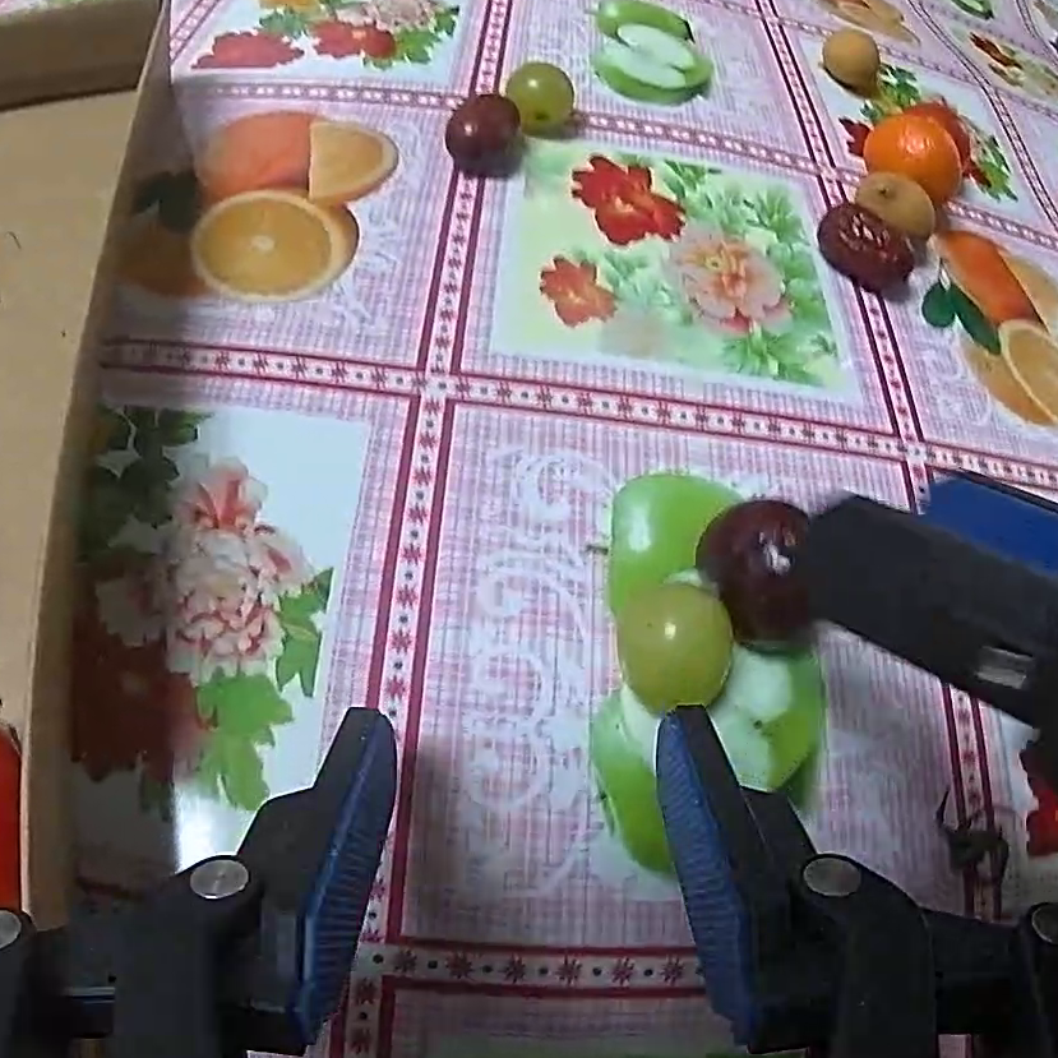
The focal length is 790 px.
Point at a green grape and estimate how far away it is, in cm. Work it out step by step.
Position in the image: (673, 629)
Edge pixels: (619, 655), (732, 635)
Apparent size = √((732 − 619)² + (655 − 635)²) = 115 px
Physical size ≈ 2.1 cm
Depth = focal length × physical size / apparent size = 790 × 2.1 / 115 = 14.4 cm
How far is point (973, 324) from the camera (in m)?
0.219
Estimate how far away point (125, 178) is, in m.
0.158
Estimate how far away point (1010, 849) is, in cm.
13.7
